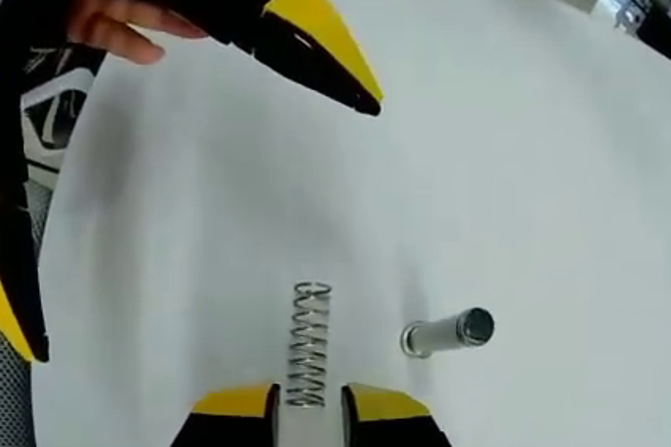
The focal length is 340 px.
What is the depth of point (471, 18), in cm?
23.1
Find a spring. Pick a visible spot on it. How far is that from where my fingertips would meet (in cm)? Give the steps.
Where the fingertips would meet: at (307, 406), depth ≈ 12.5 cm
Spring: at (310, 318), depth ≈ 14.2 cm
Forward = object depth − fingertip depth = 14.2 − 12.5 = 1.7 cm
Right of the fingertips ≈ 0.2 cm
Down from the fingertips ≈ -3.4 cm
Straight-line distance = √(forward² + right² + down²) = √(1.7² + 0.2² + (-3.4)²) = 3.8 cm
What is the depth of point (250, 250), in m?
0.15
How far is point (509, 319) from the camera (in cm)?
13.8
